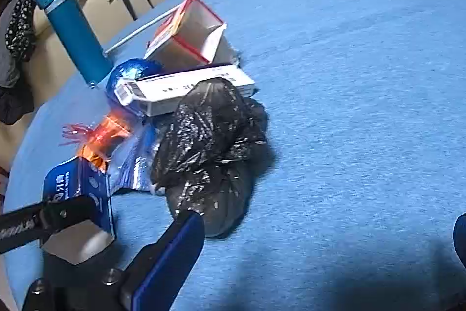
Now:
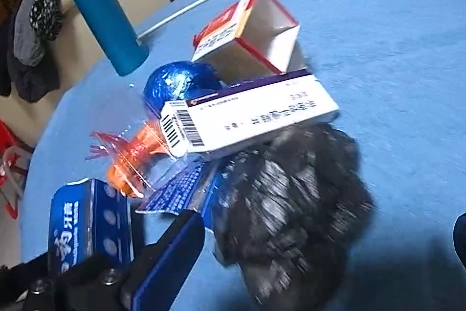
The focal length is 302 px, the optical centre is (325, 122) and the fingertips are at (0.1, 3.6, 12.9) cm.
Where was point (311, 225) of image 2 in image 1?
[211, 149]
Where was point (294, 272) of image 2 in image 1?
[200, 185]
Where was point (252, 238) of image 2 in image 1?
[169, 164]
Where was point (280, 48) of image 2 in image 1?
[210, 44]
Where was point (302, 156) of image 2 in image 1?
[203, 98]
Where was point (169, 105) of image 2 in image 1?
[122, 81]
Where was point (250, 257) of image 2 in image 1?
[168, 179]
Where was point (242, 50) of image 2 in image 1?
[179, 46]
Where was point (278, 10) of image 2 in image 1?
[208, 12]
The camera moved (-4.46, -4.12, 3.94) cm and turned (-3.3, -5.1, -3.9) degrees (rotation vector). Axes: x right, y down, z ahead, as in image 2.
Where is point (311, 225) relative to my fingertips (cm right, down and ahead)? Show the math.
Same point in image 1: (211, 149)
Lens distortion: small
Corrected for the turn = (211, 149) rotated by (3.3, 5.1, 3.9) degrees = (240, 124)
Disparity in y = 124 − 225 = -101 px
Pixels from centre = 124 − 122 = 2 px
Depth = (focal length × move down − pixels from centre × move ahead) / disparity = (302 × (-4.12) − 2 × 3.94) / (-101) = (-1244.24 − 7.88) / (-101) = -1252.12 / (-101) = 12.4 cm
Right of the camera ≈ -0.6 cm
Down from the camera ≈ 4.4 cm
Offset = (right, down, depth) − fingertips = (-0.6, 4.4, 12.4) − (0.1, 3.6, 12.9) = (-0.7, 0.8, -0.5) cm
Would closing now pinch that exact spot? yes
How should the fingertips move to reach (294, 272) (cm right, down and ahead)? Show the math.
Same point in image 1: (200, 185)
Lens distortion: noticeable, but triangulation still works here
Corrected for the turn = (200, 185) rotated by (3.3, 5.1, 3.9) degrees = (228, 158)
Disparity in y = 158 − 272 = -114 px
Pixels from centre = 158 − 122 = 36 px
Depth = (focal length × move down − pixels from centre × move ahead) / disparity = (302 × (-4.12) − 36 × 3.94) / (-114) = (-1244.24 − 141.84) / (-114) = -1386.08 / (-114) = 12.2 cm
Right of the camera ≈ -1.4 cm
Down from the camera ≈ 6.7 cm
Offset = (right, down, depth) − fingertips = (-1.4, 6.7, 12.2) − (0.1, 3.6, 12.9) = (-1.5, 3.1, -0.7) cm
Would closing now pinch that exact spot? no
